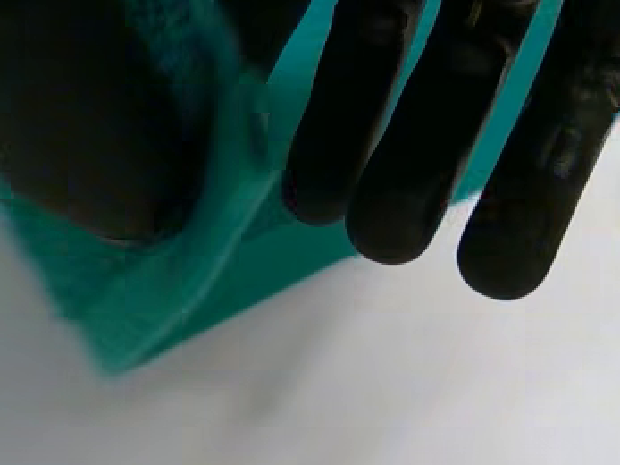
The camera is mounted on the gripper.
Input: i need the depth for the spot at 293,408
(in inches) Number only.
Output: 8.9
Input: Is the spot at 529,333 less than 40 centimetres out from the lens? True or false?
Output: true
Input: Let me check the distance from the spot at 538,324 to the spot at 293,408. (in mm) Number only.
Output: 120
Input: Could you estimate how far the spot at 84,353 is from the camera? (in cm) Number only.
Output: 20.1
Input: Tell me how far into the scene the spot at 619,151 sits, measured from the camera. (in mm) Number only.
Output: 351
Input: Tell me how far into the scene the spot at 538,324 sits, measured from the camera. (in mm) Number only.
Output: 291
